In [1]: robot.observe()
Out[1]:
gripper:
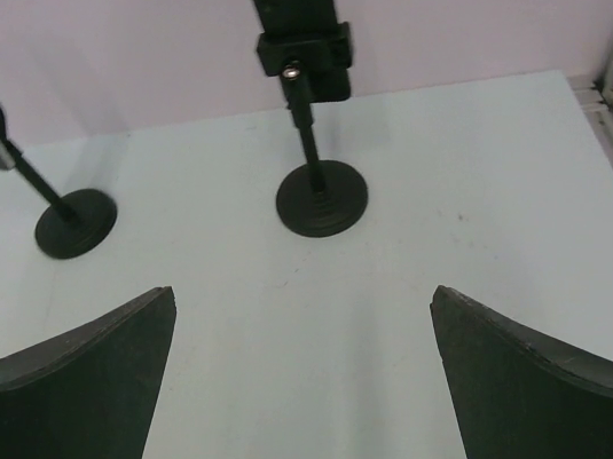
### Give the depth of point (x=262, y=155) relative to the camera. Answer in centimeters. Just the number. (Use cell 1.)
62.0

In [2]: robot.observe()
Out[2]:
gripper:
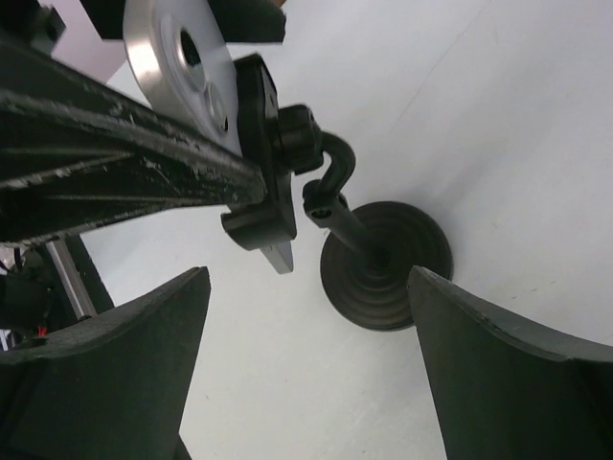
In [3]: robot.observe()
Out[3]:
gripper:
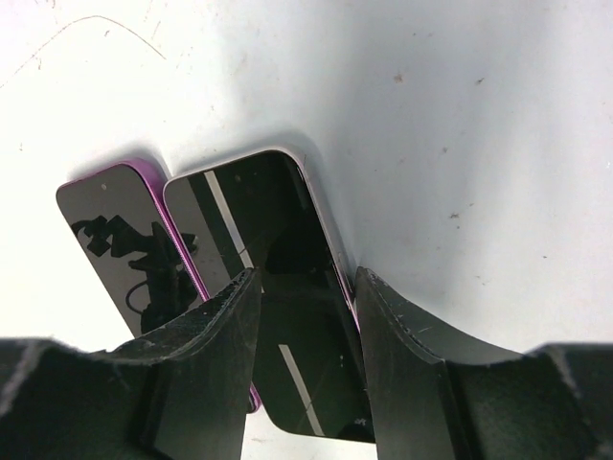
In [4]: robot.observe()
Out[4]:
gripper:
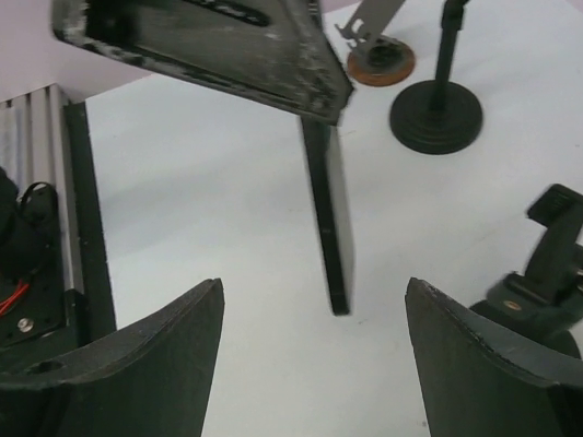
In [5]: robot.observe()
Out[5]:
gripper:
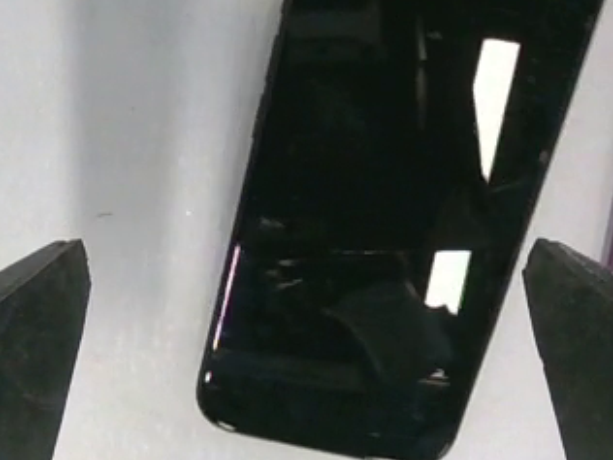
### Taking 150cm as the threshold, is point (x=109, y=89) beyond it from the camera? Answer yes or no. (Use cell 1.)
No.

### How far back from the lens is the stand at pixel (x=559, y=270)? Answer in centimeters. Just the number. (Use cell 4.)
20.7

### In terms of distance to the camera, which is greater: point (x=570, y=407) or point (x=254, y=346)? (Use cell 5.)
point (x=254, y=346)

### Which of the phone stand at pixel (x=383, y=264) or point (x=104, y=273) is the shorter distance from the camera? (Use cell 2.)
phone stand at pixel (x=383, y=264)

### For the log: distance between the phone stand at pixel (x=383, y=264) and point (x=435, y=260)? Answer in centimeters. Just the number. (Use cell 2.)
4.2

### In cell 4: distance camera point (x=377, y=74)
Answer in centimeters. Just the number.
57.1

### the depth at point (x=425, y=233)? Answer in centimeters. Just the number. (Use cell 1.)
49.1

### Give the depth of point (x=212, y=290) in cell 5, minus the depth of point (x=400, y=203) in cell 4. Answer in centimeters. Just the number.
-26.8

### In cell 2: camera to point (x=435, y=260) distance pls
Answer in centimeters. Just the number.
30.1

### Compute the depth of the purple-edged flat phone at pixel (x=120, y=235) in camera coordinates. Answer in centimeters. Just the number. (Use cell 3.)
18.2

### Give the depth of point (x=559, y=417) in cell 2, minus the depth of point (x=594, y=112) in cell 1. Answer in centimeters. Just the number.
-51.5

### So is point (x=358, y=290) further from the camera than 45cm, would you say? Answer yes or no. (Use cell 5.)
No.

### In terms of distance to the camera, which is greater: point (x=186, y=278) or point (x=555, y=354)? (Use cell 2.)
point (x=186, y=278)

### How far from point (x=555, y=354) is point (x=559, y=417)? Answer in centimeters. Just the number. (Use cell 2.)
1.0

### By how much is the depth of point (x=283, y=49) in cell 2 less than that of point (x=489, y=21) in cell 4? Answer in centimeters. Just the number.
14.3

